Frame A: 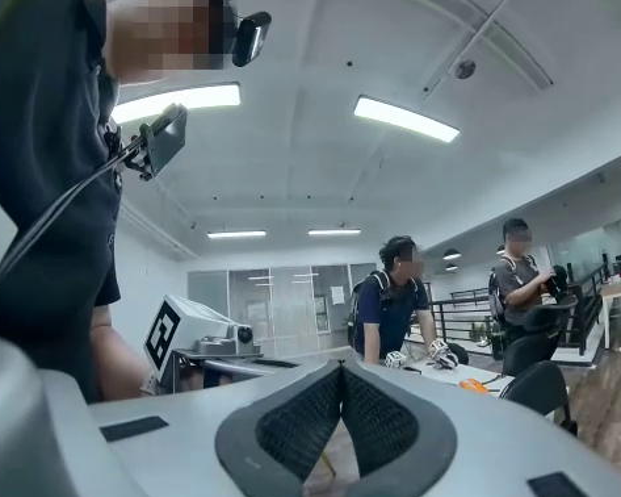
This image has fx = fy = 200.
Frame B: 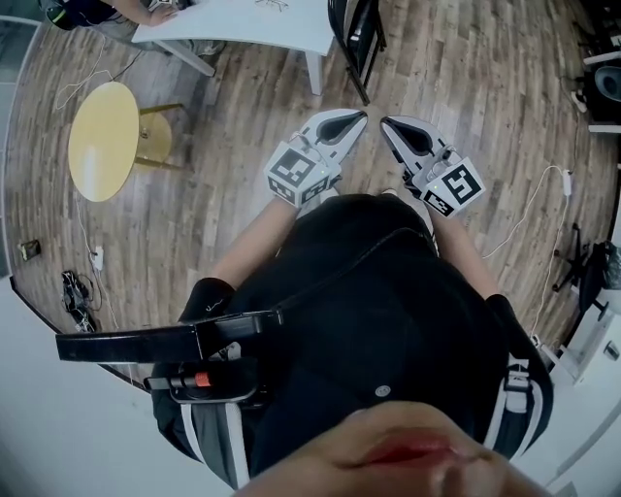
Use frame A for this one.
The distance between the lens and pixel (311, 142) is 9.9 feet.
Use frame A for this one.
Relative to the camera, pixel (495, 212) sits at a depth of 7.3 feet.
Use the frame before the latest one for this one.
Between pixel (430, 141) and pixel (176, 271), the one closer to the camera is pixel (430, 141).
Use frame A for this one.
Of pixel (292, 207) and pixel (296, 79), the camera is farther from pixel (292, 207).
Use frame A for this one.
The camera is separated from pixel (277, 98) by 7.3 feet.
